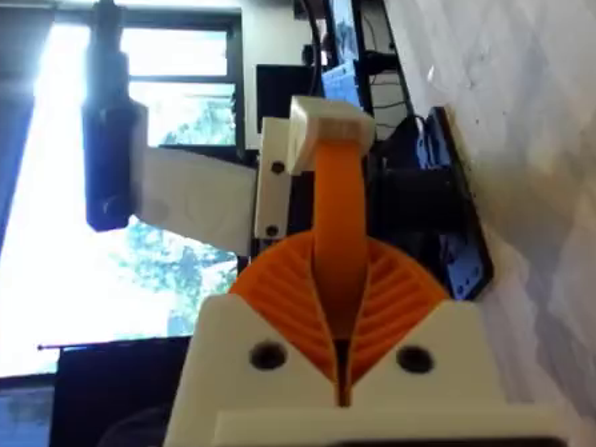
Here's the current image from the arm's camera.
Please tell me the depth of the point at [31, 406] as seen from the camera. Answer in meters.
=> Roughly 1.606 m
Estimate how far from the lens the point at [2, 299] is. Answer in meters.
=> Roughly 1.785 m
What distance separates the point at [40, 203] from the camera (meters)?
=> Roughly 1.941 m
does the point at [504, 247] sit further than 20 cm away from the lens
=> Yes
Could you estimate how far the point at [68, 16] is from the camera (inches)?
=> Roughly 87.2 in
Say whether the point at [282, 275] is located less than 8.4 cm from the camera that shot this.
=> No
